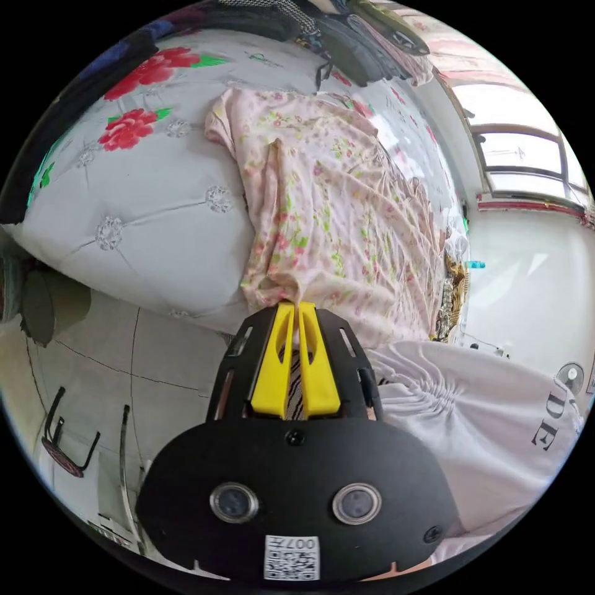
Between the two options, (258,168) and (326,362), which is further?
(258,168)

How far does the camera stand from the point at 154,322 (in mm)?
690

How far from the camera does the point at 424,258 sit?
402 mm

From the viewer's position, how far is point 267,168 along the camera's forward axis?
160mm

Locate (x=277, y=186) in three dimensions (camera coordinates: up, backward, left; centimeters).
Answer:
(12.6, -16.7, 2.3)

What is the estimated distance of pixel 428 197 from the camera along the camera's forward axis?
498 millimetres

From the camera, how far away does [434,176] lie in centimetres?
58.4

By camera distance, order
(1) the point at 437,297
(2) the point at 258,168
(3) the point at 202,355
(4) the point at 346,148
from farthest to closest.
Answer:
(3) the point at 202,355, (1) the point at 437,297, (4) the point at 346,148, (2) the point at 258,168

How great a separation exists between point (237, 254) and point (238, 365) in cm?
12.7

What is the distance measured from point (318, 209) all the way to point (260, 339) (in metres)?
0.19

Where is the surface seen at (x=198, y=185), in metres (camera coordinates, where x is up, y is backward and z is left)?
(0.117, -0.134, 0.100)

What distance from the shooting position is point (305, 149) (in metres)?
0.19

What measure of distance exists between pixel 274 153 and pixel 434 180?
920 mm

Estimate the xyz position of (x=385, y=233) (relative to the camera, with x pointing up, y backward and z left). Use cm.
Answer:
(13.3, -29.8, -16.8)

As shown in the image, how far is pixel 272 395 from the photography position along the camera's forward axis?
0.06m

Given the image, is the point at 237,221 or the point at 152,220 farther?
the point at 237,221

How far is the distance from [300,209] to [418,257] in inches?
14.32

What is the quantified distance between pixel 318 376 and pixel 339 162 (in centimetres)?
30.3

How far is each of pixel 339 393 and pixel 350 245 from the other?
22.7cm

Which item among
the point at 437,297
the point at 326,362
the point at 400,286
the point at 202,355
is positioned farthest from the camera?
the point at 202,355

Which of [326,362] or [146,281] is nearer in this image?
[326,362]

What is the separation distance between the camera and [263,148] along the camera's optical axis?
0.15 m

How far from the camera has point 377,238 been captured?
0.28 m
